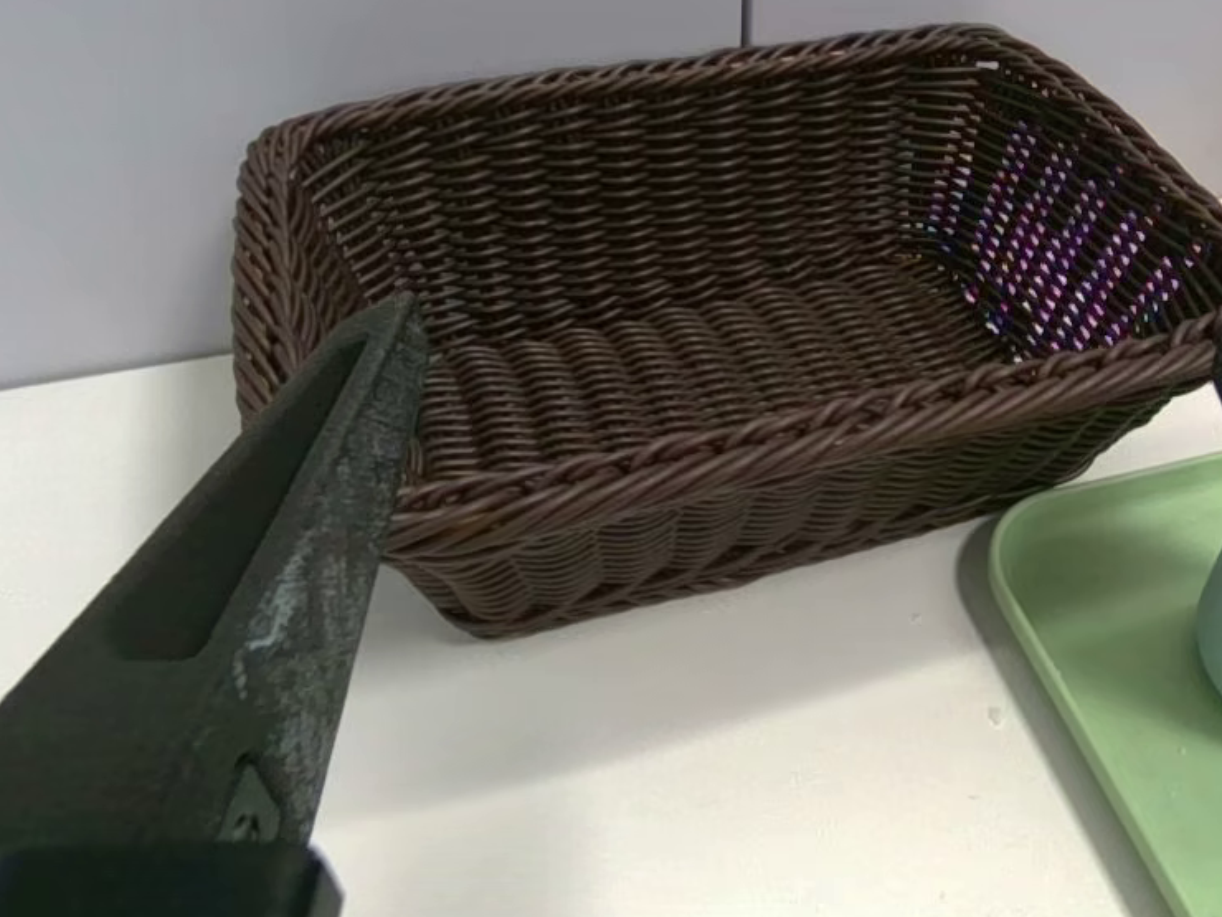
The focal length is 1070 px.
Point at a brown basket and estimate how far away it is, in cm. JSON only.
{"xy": [821, 276], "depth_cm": 45.6}
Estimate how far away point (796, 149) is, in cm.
42.4
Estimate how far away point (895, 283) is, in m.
0.453
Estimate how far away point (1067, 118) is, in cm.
39.1
